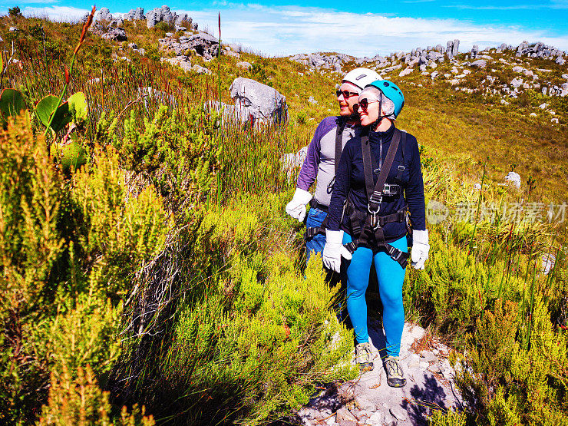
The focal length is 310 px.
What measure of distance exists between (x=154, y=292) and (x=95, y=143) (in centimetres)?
89

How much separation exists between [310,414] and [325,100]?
1651cm

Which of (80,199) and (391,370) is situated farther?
(391,370)

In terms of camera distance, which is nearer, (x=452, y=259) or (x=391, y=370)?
(x=391, y=370)

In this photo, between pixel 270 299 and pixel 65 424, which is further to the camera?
pixel 270 299

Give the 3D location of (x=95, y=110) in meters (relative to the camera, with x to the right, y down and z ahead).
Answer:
(-2.24, -1.22, 3.67)

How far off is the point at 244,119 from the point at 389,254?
6.02 metres

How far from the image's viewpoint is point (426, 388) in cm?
234

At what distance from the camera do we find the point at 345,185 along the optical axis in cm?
217

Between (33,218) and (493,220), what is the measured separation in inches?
237

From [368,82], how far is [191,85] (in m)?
7.21

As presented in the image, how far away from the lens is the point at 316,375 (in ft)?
6.37

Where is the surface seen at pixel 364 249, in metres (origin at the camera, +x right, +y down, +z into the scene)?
(0.58, 0.26, 2.21)

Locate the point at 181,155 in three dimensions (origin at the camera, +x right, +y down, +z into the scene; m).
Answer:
(-0.74, -0.42, 2.22)

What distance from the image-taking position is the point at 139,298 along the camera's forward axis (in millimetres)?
1645

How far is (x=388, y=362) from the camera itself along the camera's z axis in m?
2.40

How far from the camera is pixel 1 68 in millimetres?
1336

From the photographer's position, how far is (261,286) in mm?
2248

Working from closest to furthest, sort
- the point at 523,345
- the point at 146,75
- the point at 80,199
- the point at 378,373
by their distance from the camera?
the point at 80,199
the point at 523,345
the point at 378,373
the point at 146,75

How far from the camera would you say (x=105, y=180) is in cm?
110

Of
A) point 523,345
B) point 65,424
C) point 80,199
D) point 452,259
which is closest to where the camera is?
point 65,424

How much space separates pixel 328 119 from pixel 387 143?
75cm

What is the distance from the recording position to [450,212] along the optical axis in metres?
5.04
